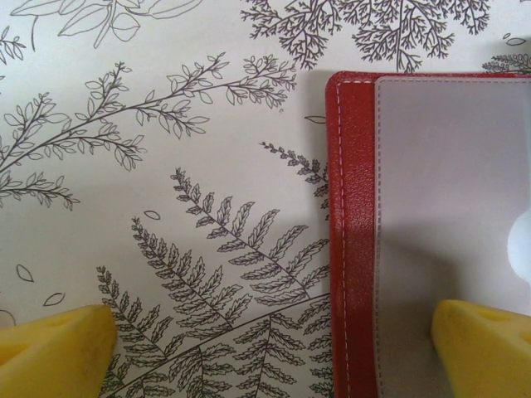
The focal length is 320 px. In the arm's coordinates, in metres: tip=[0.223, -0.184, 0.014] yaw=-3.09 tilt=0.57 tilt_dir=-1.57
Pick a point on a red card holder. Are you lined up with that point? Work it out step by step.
Red card holder: pixel (351, 101)
Going straight down, the gripper lands at: (274, 314)
Error right in the image ≈ 0.023 m
Error up in the image ≈ 0.062 m
Image right, in the arm's axes = (cos(yaw), sin(yaw)) = (cos(-3.09), sin(-3.09)) = (-0.999, -0.052)
Image up, in the arm's axes = (-sin(yaw), cos(yaw)) = (0.052, -0.999)
Move = error right × image right + error up × image up = 0.023 × (-0.999, -0.052) + 0.062 × (0.052, -0.999) = (-0.020, -0.063) m
New position = tip + move = (0.223, -0.184) + (-0.020, -0.063) = (0.203, -0.247) m
Length of the move = √((-0.020)² + (-0.063)²) = 0.066 m
Lined up (within 0.02 m)? 0.066 ≥ 0.02, so no
